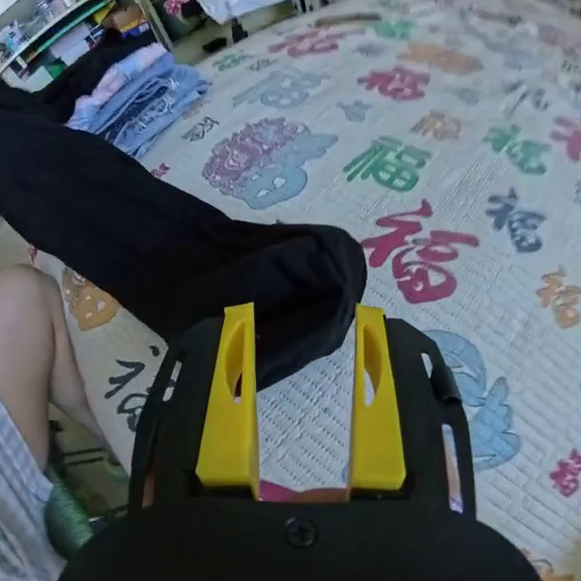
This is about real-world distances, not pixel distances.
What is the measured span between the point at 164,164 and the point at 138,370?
1.029 feet

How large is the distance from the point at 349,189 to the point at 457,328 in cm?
18.5

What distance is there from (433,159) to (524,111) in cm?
23.7

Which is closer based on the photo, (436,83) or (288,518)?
(288,518)

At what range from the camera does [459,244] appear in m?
0.250

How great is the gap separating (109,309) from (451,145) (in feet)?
1.575

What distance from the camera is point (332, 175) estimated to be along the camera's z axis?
1.046 ft

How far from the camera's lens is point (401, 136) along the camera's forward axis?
1.067ft

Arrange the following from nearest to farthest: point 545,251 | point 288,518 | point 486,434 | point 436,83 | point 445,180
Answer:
1. point 288,518
2. point 486,434
3. point 545,251
4. point 445,180
5. point 436,83

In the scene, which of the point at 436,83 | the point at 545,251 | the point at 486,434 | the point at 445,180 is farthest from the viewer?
the point at 436,83

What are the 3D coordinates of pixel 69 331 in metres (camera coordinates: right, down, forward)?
(-0.320, 0.052, 0.340)

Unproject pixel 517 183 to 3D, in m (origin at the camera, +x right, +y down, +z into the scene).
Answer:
(0.266, -0.133, 0.261)

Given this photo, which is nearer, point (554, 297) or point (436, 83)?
point (554, 297)

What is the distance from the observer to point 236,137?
1.282 feet

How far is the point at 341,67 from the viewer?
0.428 metres

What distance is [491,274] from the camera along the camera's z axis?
0.231m

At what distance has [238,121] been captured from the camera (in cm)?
40.7

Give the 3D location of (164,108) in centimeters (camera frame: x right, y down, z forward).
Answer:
(-22.5, -32.4, 42.7)

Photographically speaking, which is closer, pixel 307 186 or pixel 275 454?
pixel 275 454

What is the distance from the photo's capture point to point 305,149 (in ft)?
1.140

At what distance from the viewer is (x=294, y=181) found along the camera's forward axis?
1.075 ft

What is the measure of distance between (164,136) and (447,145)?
454 millimetres

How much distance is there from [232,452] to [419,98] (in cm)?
48.9
